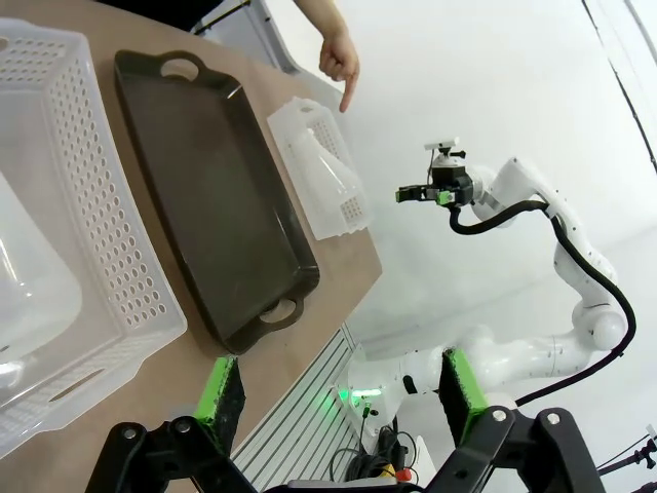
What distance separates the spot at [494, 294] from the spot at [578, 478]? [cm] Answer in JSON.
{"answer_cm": 185}
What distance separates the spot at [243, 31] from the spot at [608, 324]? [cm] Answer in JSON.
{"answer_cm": 210}
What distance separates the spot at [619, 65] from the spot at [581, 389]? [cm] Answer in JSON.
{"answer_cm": 158}
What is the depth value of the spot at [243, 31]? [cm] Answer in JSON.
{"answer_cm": 179}
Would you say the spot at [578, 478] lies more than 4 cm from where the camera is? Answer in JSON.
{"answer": true}
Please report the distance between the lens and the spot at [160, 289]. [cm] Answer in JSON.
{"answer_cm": 28}
